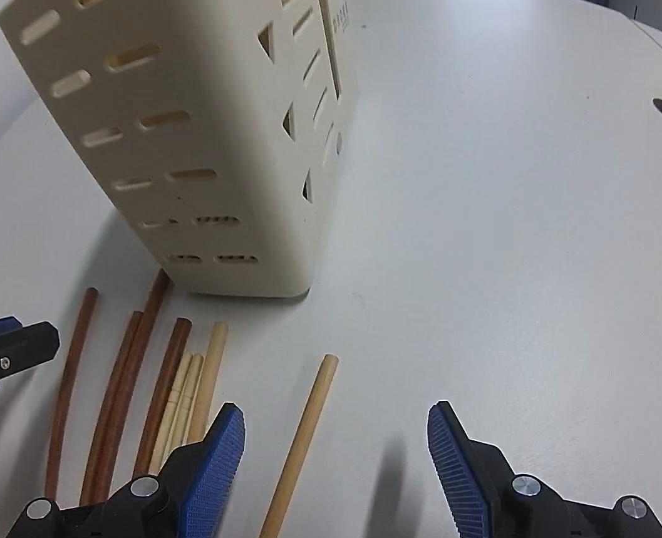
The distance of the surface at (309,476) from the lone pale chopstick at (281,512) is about 17 mm.
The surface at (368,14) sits 404 mm from the camera.
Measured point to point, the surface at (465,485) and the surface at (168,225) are 130 mm apart.
